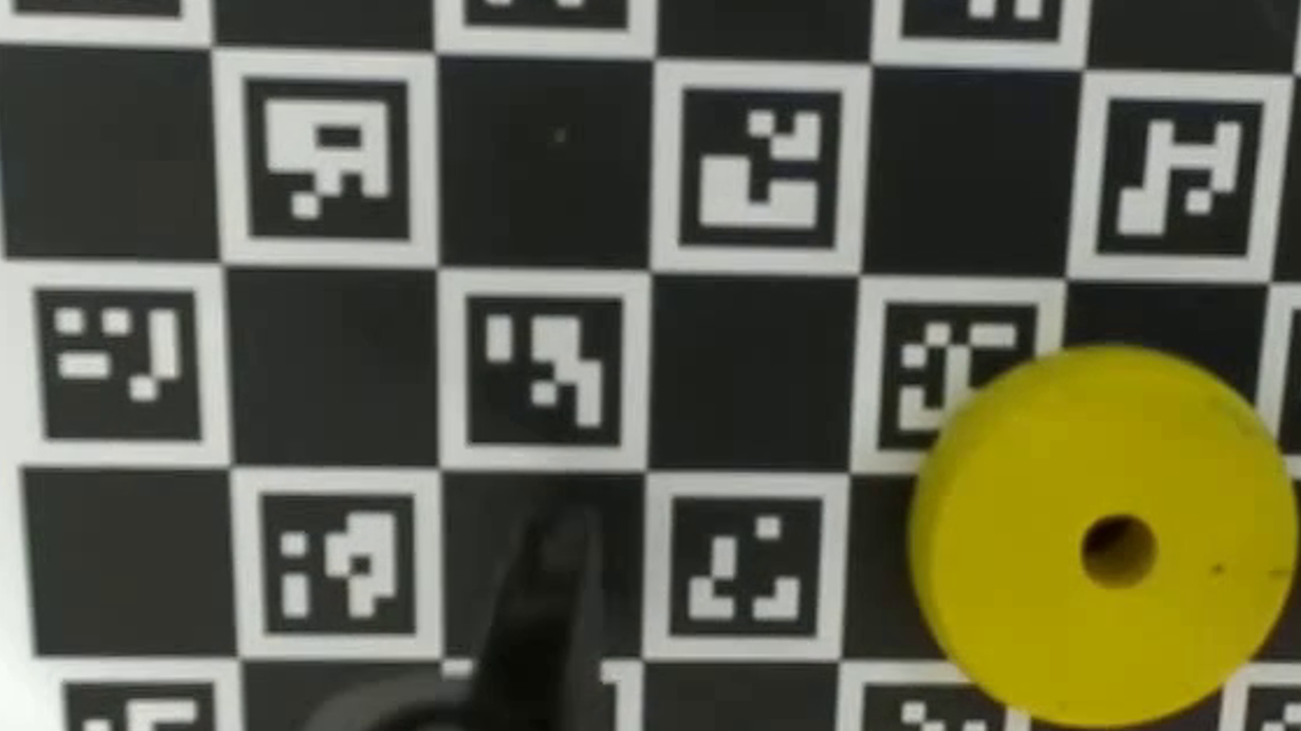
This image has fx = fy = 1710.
Input: How far off is the round yellow block @ [1099, 506] from whoever took this picture? Give it in inches. Digits only.
Output: 6.2
Input: Tell me how wide the round yellow block @ [1099, 506] is. Give it in inches. Digits only.
Output: 1.4
